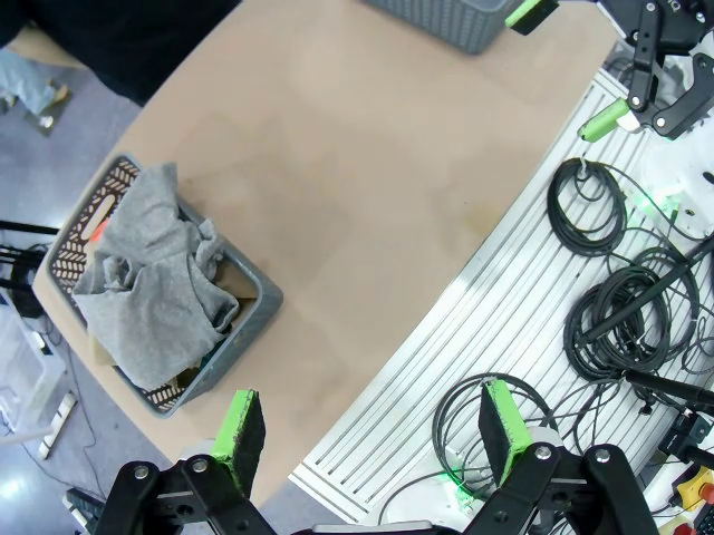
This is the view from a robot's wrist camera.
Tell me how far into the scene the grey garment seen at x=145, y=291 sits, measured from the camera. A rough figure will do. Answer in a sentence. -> From where the picture was taken, the grey garment seen at x=145, y=291 is about 38 cm away.
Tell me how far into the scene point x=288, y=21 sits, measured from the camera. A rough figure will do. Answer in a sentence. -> From where the picture was taken, point x=288, y=21 is about 61 cm away.
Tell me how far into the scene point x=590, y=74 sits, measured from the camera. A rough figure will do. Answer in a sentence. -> From where the picture was taken, point x=590, y=74 is about 55 cm away.
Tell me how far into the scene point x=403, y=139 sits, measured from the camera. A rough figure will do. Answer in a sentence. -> From where the picture was taken, point x=403, y=139 is about 57 cm away.
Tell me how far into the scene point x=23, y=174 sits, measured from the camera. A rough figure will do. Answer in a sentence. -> From where the picture was taken, point x=23, y=174 is about 166 cm away.
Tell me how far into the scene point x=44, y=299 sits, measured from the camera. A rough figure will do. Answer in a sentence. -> From where the picture was taken, point x=44, y=299 is about 61 cm away.
